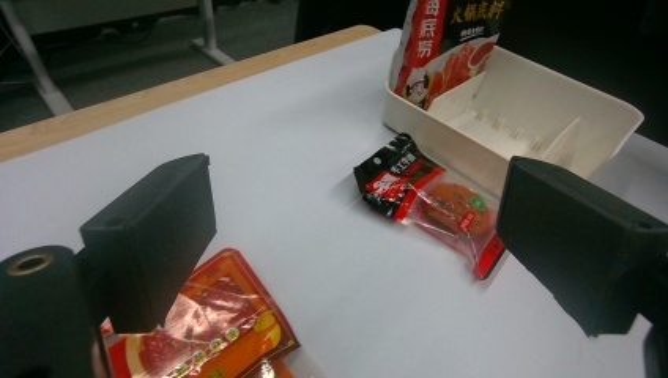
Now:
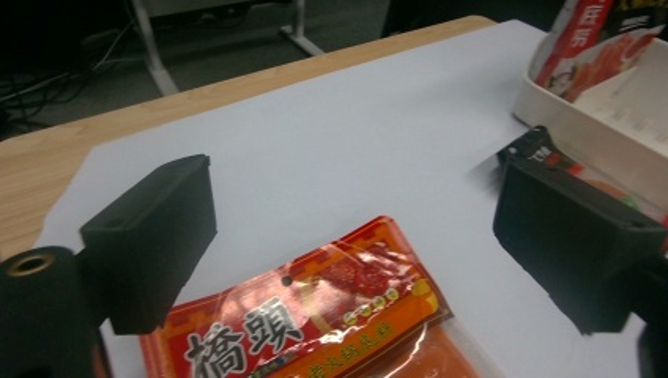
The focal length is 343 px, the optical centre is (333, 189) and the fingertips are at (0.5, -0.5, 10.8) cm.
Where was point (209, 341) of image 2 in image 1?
out of view
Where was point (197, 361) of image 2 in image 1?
out of view
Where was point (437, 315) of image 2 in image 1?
[278, 349]
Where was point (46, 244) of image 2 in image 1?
out of view
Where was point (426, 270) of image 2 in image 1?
[274, 300]
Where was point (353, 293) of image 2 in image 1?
[189, 339]
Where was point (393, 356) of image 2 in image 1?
out of view
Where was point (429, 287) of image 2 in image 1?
[274, 319]
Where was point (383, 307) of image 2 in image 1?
[219, 351]
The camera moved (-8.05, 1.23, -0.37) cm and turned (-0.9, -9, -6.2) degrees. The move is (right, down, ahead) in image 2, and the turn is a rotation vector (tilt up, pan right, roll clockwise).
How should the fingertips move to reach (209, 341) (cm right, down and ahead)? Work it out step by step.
Same point in image 1: out of view, so can't triangulate
Estimated depth ≈ 20.3 cm
Right of the camera = (x - centre x) × depth / focal length = (209 - 333) × 20.3 / 343 = -7.3 cm
Down from the camera = (y - centre y) × depth / focal length = (341 - 189) × 20.3 / 343 = 9.0 cm
From the fingertips = (right, down, depth) - fingertips = (-7.3, 9.0, 20.3) - (0.5, -0.5, 10.8) = (-7.8, 9.5, 9.5) cm
Would closing now pinch that exact spot? no
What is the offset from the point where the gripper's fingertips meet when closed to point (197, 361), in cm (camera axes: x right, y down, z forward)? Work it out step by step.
Same point in image 1: out of view, so can't triangulate
Estimated depth ≈ 19.4 cm
Right of the camera = (x - centre x) × depth / focal length = (197 - 333) × 19.4 / 343 = -7.7 cm
Down from the camera = (y - centre y) × depth / focal length = (361 - 189) × 19.4 / 343 = 9.7 cm
From the fingertips = (right, down, depth) - fingertips = (-7.7, 9.7, 19.4) - (0.5, -0.5, 10.8) = (-8.2, 10.2, 8.6) cm
Would closing now pinch that exact spot? no
